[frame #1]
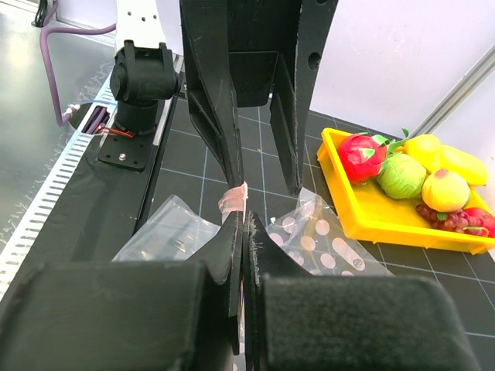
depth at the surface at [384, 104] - 0.832 m
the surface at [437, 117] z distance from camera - 0.853 m
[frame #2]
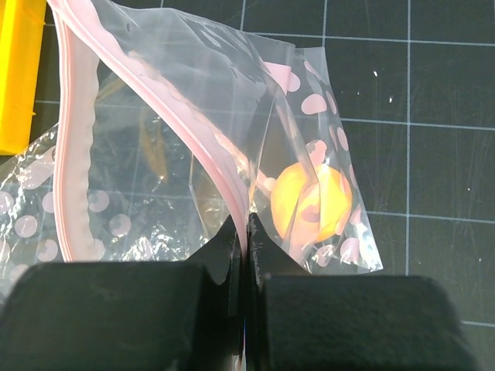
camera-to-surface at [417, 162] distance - 0.346 m
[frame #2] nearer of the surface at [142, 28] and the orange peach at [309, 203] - the orange peach at [309, 203]
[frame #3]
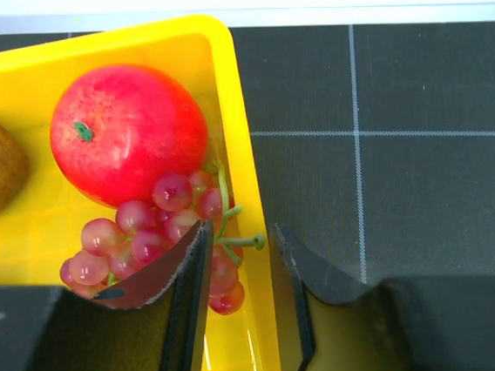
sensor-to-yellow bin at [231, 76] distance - 0.171 m
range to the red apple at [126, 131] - 0.158 m
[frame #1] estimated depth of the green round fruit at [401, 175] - 0.591 m
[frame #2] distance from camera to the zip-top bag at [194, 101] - 0.353 m
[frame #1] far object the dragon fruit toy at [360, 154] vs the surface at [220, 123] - the dragon fruit toy at [360, 154]
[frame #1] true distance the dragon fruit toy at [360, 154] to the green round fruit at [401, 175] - 0.104 m
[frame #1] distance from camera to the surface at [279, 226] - 0.487 m
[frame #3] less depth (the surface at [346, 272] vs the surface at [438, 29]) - the surface at [346, 272]
